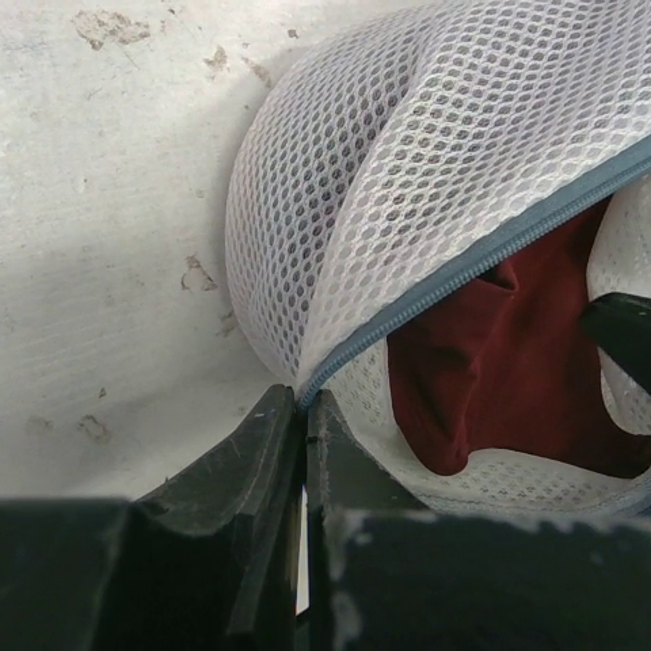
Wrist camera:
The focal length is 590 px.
axial distance tip to the bag seen at (480, 114) (centimeters):
4.8
the bag seen at (480, 114) left-right relation to gripper:
right
